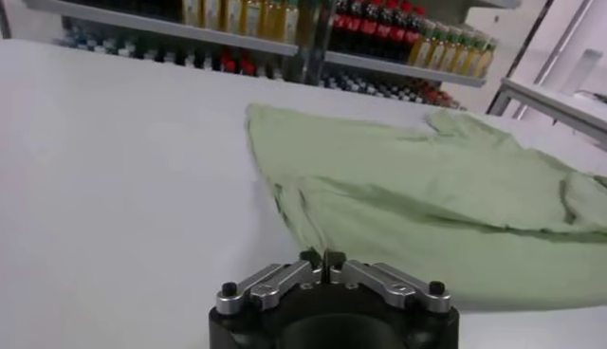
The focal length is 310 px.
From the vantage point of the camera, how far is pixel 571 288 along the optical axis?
286 mm

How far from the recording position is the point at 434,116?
2.022 ft

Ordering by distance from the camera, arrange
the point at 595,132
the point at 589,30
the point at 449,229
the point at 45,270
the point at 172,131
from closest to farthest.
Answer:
the point at 45,270, the point at 449,229, the point at 172,131, the point at 595,132, the point at 589,30

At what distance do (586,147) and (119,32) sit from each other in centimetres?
158.2

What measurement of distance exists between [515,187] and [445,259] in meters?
0.235

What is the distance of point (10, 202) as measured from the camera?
0.745 ft

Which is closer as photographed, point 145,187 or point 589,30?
point 145,187

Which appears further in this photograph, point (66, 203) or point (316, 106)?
point (316, 106)

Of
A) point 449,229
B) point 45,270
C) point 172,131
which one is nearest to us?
point 45,270

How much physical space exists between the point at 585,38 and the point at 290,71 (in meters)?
2.351

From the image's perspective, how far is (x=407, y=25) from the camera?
1.311 meters

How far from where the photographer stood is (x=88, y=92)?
0.391m

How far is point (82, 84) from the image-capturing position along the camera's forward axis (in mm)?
403

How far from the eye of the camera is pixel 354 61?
1.312 m

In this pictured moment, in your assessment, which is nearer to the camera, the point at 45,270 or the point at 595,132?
the point at 45,270

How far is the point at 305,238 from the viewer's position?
0.888 feet

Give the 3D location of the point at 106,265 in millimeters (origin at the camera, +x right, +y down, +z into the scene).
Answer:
(-129, 56, 204)

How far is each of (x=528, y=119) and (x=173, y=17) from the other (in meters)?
2.728

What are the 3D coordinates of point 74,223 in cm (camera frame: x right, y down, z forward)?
(-16.6, 3.2, 22.5)

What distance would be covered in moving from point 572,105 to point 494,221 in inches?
46.71

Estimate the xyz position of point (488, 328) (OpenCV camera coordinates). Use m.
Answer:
(0.138, 0.111, 0.230)

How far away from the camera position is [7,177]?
24.6cm

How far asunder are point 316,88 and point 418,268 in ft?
1.409
